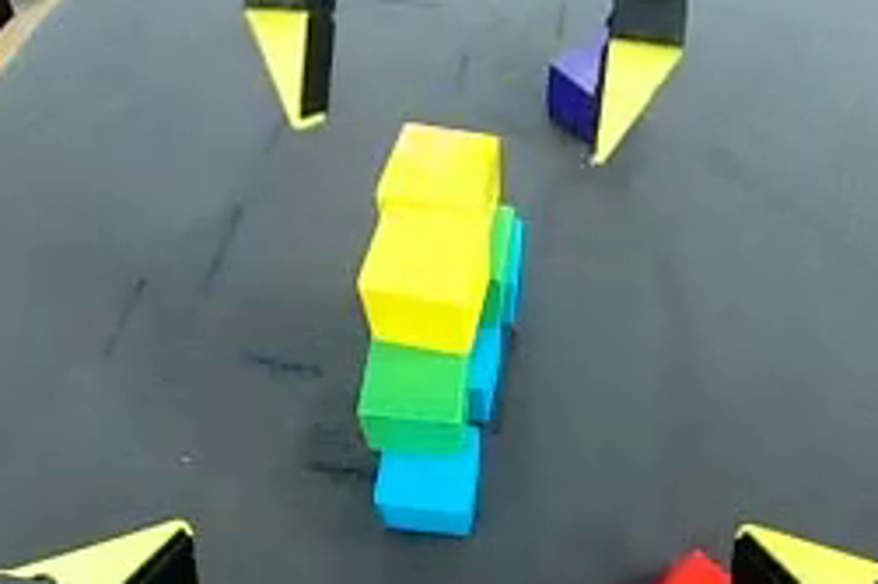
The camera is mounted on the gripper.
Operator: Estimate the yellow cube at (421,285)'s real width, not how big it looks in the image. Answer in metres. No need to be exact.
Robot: approx. 0.03 metres
